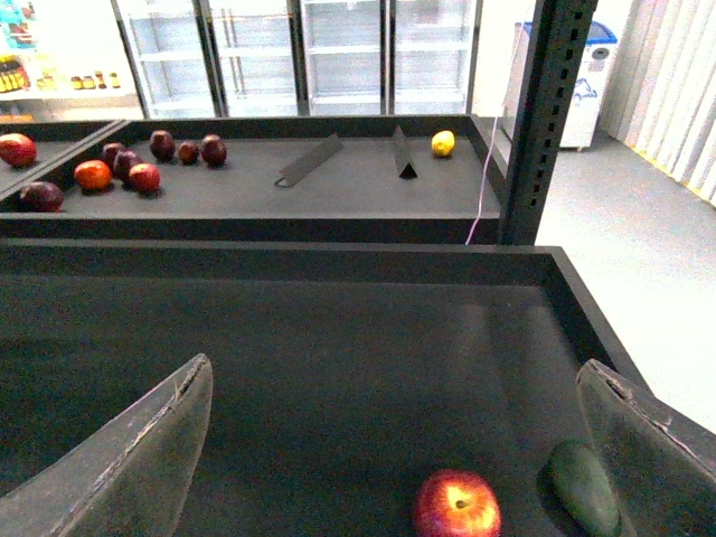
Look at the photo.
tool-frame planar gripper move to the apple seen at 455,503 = right: 3 inches, down: 13 inches
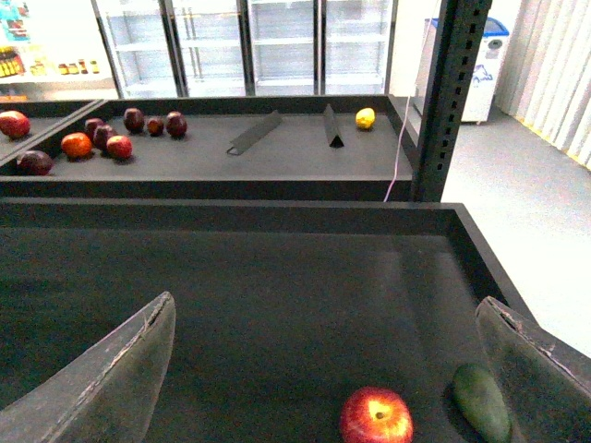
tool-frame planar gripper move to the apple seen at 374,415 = right: 3 inches, down: 13 inches
